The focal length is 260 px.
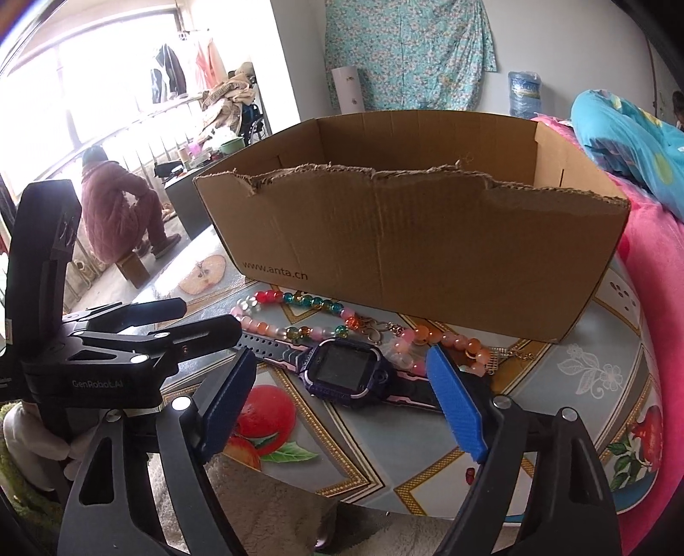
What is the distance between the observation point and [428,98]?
157.1cm

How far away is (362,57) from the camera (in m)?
1.48

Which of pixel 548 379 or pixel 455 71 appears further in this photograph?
pixel 455 71

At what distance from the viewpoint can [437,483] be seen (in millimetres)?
101

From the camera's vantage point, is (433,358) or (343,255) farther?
(343,255)

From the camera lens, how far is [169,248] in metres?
1.46

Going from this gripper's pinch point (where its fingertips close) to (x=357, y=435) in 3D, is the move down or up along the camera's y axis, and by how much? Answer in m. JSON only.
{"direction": "down", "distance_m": 0.050}

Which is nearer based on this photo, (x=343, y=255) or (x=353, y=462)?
(x=353, y=462)

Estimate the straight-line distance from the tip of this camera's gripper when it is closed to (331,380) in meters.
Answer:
0.03

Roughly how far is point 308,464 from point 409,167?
0.34 metres

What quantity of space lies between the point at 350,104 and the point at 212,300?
1.99 metres

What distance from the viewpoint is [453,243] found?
0.418 feet

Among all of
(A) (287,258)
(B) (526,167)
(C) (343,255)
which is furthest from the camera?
(B) (526,167)

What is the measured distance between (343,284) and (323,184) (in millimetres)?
81

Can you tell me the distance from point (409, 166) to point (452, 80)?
188.0 cm

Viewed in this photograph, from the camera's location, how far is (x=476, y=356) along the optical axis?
5.74 inches

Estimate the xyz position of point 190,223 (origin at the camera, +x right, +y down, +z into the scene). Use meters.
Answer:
(-0.896, -0.361, 1.387)

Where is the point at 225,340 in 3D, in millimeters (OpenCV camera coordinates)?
(-60, 30, 129)

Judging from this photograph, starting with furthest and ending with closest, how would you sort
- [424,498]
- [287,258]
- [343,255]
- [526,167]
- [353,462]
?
[526,167], [287,258], [343,255], [353,462], [424,498]

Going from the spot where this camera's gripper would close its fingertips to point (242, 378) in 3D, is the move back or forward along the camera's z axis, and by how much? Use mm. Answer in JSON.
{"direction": "back", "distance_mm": 35}

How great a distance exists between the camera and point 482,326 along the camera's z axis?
160 millimetres

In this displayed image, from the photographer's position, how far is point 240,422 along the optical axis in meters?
0.15

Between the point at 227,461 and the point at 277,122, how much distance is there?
201.7cm

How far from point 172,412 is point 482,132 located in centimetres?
35.3

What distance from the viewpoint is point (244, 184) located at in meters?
0.16

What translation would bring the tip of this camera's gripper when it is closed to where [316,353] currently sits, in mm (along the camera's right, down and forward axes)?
(-15, 8, 33)

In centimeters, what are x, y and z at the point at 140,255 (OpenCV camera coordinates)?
(-142.5, -20.1, 149.6)
